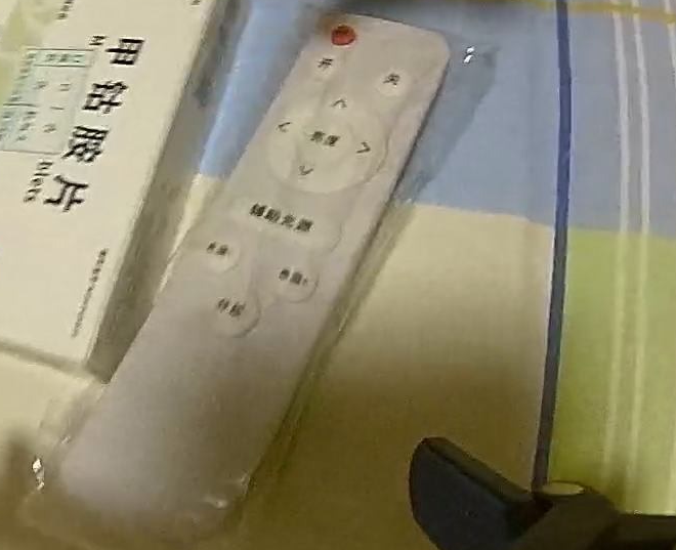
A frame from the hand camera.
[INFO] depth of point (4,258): 171 mm
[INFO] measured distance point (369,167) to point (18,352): 97 mm
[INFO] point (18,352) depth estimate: 177 mm
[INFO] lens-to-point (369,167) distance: 181 mm
